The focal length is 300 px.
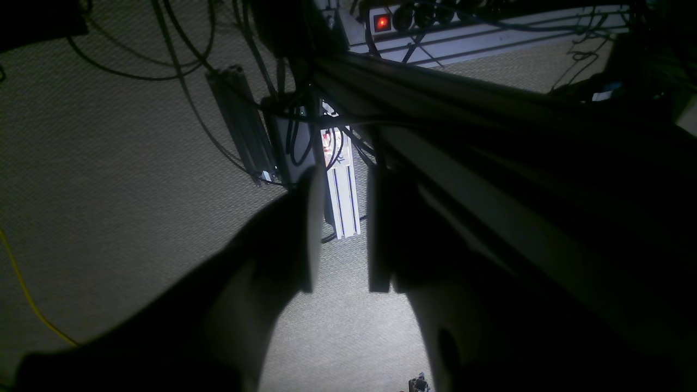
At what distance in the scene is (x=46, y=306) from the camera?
0.57 metres

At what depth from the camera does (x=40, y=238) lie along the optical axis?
509 millimetres

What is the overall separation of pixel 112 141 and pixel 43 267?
0.29 m

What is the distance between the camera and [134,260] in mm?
567

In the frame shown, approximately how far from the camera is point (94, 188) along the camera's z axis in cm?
49.5

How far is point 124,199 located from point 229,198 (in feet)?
0.56

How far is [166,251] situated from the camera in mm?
575

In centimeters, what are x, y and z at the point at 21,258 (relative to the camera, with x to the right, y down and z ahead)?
(-59.6, 10.6, 51.7)

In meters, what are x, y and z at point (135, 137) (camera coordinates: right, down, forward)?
(-0.355, -0.100, 0.476)

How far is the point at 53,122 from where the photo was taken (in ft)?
1.46

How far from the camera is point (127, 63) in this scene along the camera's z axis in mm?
431

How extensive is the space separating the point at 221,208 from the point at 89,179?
0.690ft

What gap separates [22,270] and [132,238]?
20.1 centimetres

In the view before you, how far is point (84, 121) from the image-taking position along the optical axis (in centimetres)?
45.2

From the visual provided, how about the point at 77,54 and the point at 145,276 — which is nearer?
the point at 77,54

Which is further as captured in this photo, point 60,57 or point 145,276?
point 145,276

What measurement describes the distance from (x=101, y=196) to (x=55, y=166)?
74 mm

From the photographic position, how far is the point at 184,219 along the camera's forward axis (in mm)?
555

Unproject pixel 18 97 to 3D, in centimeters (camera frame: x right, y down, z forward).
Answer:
(-49.0, -14.8, 41.9)

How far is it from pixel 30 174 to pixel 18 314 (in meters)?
0.31

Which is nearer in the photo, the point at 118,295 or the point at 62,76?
the point at 62,76
